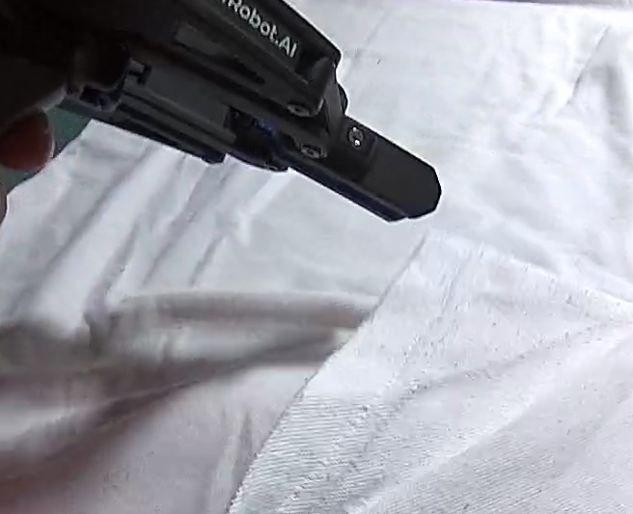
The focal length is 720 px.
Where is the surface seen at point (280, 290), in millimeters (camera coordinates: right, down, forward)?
(-14, 13, 282)

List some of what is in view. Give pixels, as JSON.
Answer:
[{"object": "white shirt", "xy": [552, 311]}]

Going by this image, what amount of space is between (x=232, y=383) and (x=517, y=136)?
22.1 centimetres

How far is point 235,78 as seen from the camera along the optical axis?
6.49 inches

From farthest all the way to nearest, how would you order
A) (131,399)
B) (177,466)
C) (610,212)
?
(610,212)
(131,399)
(177,466)

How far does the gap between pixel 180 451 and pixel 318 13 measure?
41.1 centimetres

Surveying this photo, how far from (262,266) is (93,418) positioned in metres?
0.103

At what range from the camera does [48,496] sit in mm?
205

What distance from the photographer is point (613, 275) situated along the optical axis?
0.282 meters

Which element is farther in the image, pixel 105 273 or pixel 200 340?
pixel 105 273

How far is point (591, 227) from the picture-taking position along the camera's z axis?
0.306m

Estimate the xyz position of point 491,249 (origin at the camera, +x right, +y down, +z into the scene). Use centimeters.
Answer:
(7.4, -0.5, 30.1)

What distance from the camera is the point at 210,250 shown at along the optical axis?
0.321 meters

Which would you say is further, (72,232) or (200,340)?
(72,232)

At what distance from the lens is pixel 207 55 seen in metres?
0.157

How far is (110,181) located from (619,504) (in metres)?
0.300

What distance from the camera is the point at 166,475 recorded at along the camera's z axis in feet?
0.689

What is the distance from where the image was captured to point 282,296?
276mm
